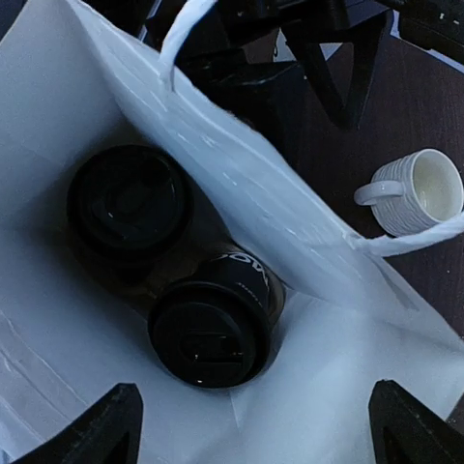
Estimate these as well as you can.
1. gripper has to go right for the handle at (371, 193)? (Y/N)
Y.
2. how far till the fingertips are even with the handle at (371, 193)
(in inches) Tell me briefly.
I'd say 10.5in.
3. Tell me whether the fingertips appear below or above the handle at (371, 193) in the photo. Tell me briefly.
In the photo, the fingertips are below the handle at (371, 193).
